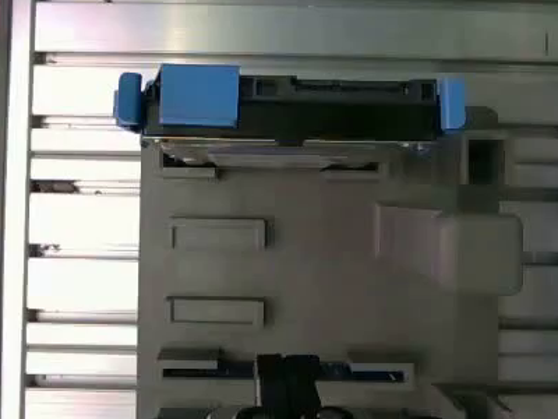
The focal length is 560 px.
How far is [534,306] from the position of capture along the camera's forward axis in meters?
0.355

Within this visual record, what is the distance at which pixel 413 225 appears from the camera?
0.818ft

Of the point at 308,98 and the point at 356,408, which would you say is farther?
the point at 356,408

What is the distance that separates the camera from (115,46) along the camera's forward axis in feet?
1.095

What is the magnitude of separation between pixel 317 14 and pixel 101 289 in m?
0.217

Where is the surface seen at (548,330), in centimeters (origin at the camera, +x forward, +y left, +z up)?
(35.6, -16.7, -7.4)

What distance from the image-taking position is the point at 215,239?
12.83 inches

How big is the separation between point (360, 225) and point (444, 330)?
0.263ft

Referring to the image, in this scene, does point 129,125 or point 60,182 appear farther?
point 60,182

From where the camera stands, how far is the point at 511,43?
0.346 metres

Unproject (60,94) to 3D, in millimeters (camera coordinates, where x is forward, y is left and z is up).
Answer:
(333, 136, 72)

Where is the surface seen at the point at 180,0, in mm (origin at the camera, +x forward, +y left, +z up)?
(338, 62, 132)

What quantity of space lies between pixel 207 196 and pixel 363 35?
13.9 centimetres

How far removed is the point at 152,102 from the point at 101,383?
226 mm

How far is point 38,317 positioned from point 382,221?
0.219 metres

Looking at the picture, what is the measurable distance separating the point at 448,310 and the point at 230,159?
0.172 m

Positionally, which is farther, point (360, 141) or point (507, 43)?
point (507, 43)

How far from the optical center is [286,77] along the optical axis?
18.6 cm

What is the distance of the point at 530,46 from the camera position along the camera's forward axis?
1.138ft

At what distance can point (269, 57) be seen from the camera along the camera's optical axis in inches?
13.37

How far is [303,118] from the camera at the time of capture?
0.613 feet
